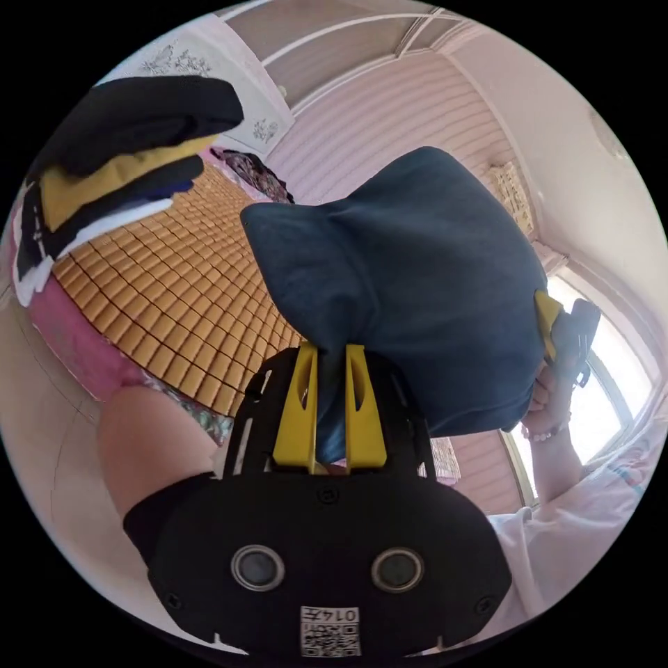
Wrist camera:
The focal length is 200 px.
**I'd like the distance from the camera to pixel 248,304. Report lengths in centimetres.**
40.5

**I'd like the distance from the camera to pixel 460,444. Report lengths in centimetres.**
153.4

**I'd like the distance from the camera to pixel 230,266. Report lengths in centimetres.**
41.1

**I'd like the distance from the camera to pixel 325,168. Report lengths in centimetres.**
157.0

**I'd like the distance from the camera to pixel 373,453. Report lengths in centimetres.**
6.2

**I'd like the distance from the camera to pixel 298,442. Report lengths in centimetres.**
6.5

